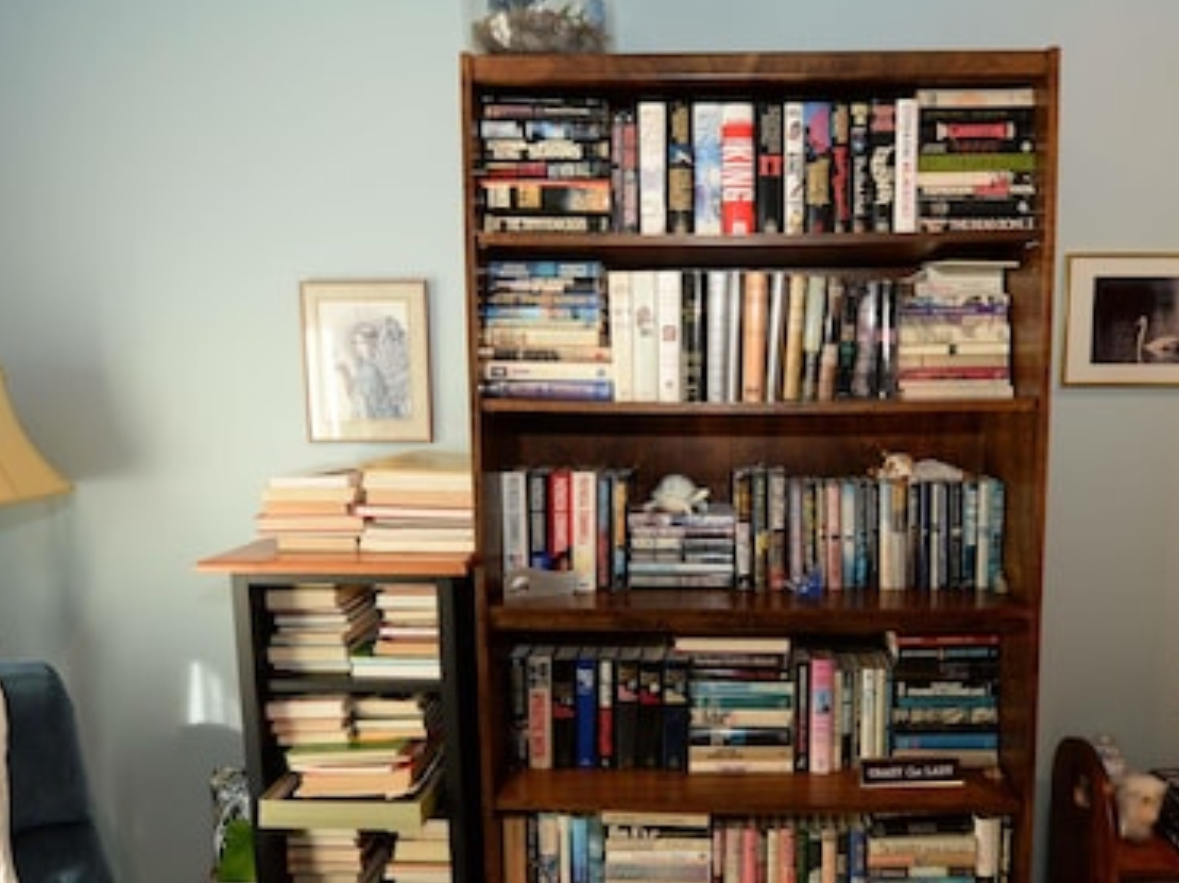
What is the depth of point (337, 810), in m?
1.577
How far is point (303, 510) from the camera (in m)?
1.593
